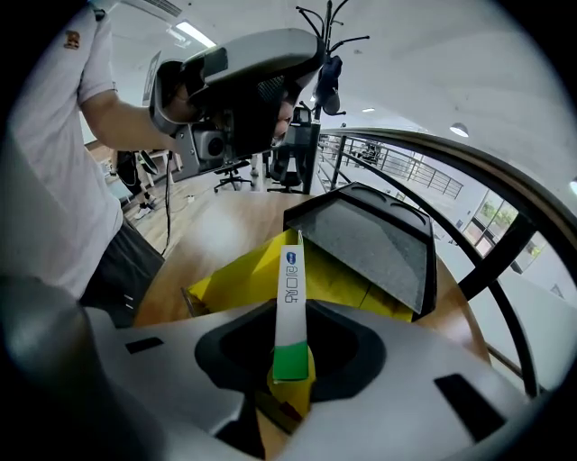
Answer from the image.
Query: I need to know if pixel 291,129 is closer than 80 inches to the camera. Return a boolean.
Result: true
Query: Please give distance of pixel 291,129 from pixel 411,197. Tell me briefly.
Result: approx 48 inches
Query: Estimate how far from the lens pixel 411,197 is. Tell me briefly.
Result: Depth: 16 inches.
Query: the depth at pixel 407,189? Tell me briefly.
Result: Looks like 16 inches.
